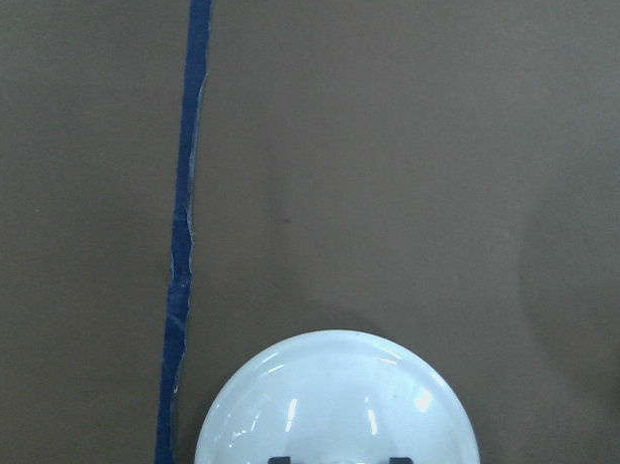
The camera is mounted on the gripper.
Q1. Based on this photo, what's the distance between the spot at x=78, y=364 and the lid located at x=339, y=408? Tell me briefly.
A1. Around 4.3 in, point to point.

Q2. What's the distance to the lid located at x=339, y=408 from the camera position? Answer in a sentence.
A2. The lid located at x=339, y=408 sits about 6.9 in away.

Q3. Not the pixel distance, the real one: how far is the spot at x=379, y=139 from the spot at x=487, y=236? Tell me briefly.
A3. Estimated: 2.5 in.

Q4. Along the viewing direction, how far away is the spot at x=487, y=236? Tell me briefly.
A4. Estimated at 7.9 in.

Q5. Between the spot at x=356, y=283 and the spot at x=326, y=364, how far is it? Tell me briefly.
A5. 1.5 in

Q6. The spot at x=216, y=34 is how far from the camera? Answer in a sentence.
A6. It's roughly 8.0 in from the lens.

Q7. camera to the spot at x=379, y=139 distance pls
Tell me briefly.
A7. 8.0 in from the camera.

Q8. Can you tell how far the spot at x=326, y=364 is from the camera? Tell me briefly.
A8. Depth: 7.0 in.

